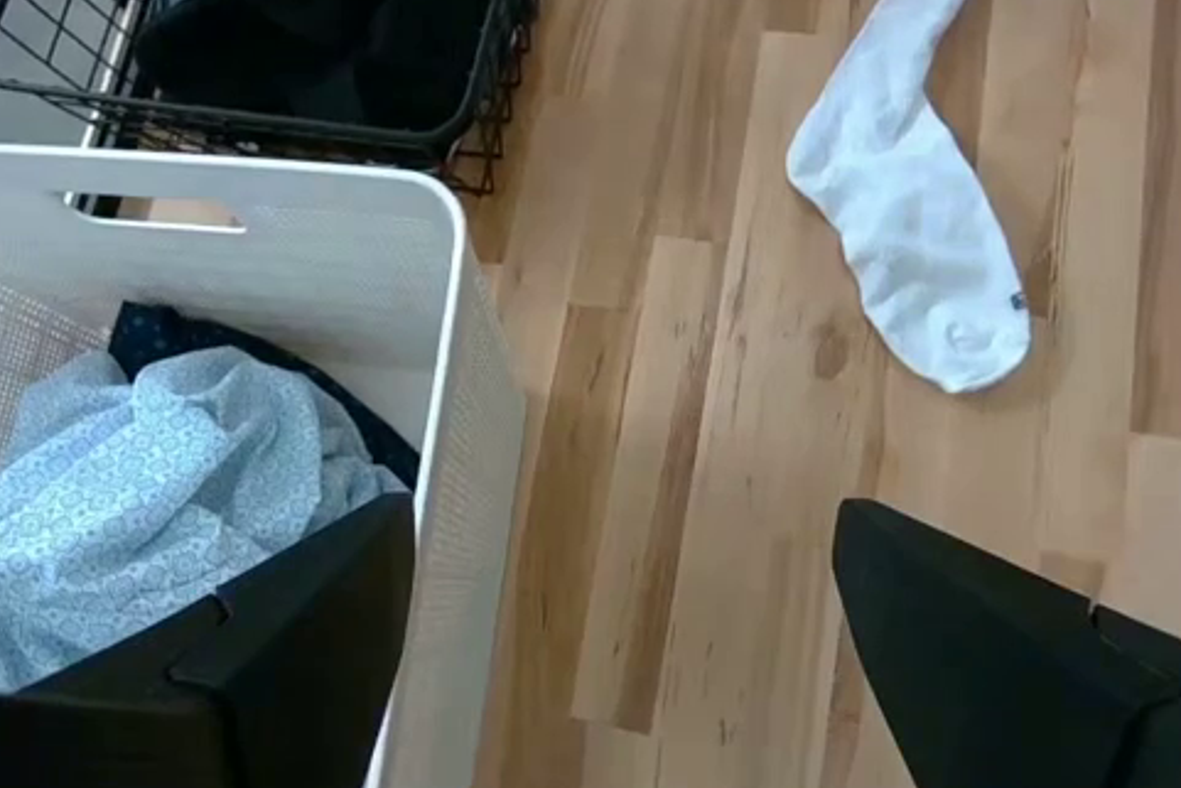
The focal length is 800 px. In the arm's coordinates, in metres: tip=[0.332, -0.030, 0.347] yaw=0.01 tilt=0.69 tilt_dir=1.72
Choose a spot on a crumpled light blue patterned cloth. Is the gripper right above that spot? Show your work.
Crumpled light blue patterned cloth: at (133, 514)
Going straight down, the gripper lands at: (645, 650)
Gap right in the picture ≈ -0.179 m
Gap up in the picture ≈ 0.039 m
Picture right, in the arm's axes = (cos(yaw), sin(yaw)) = (cos(0.01), sin(0.01)) = (1.000, 0.010)
Picture up, in the arm's axes = (-sin(yaw), cos(yaw)) = (-0.010, 1.000)
Move = gap right * picture right + gap up * picture up = -0.179 * (1.000, 0.010) + 0.039 * (-0.010, 1.000) = (-0.179, 0.037) m
New position = tip + move = (0.332, -0.030) + (-0.179, 0.037) = (0.153, 0.007) m
Length of the move = sqrt((-0.179)^2 + 0.037^2) = 0.183 m
Lined up (within 0.02 m)? 0.183 >= 0.02, so no
